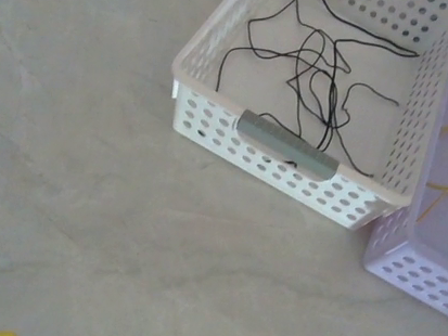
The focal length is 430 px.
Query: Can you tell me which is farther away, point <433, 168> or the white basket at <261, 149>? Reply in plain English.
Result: point <433, 168>
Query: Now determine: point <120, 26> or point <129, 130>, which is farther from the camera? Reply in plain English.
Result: Point <120, 26> lies farther out.
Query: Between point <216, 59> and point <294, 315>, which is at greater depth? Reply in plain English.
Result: The farther one is point <216, 59>.
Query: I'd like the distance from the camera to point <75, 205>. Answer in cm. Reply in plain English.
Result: Point <75, 205> sits about 33.5 cm away.
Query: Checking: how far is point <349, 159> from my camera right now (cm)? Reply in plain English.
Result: Roughly 40.9 cm.
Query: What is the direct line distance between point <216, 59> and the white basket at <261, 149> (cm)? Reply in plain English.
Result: Just about 13.2 cm.
